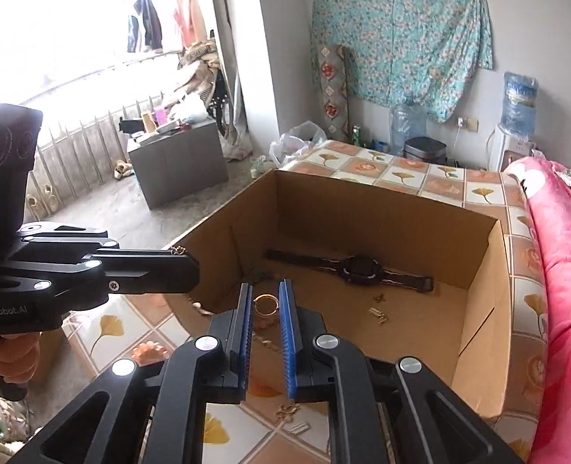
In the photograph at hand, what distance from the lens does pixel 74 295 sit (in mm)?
80

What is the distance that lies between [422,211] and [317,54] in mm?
1833

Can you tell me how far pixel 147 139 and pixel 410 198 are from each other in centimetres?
148.9

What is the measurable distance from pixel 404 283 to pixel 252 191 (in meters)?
0.223

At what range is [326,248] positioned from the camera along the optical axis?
0.388m

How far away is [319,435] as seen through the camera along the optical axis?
19.1cm

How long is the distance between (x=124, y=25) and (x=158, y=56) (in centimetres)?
49.2

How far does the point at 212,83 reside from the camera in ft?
5.596

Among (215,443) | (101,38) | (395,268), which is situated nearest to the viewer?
(215,443)

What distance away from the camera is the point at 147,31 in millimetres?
1450

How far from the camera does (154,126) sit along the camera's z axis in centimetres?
143.4

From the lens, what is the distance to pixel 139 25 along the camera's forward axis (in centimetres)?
147.4

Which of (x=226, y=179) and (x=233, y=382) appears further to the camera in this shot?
(x=226, y=179)

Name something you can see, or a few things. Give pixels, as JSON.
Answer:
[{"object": "gold ring", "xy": [266, 304]}]

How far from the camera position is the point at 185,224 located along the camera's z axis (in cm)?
134.7

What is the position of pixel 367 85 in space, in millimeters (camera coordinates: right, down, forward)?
(621, -1060, 1724)

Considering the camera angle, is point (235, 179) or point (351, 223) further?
point (235, 179)

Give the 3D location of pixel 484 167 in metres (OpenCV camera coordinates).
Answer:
(1.452, -0.449, 1.540)
